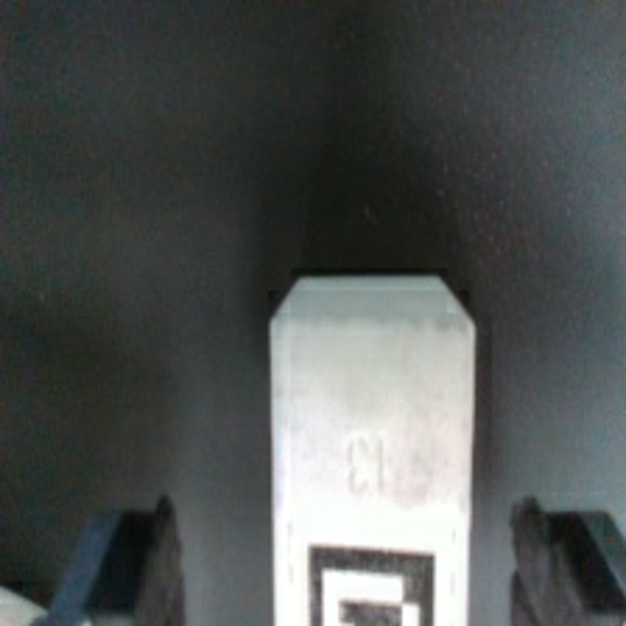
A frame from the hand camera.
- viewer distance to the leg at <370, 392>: 7.2 centimetres.
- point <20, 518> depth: 11.0 centimetres.
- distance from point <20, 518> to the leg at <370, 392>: 9.3 centimetres.
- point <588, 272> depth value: 9.4 centimetres.
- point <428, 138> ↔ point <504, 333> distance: 2.9 centimetres.
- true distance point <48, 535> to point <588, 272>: 13.0 centimetres.
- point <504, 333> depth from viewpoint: 9.6 centimetres.
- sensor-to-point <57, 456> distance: 10.8 centimetres.
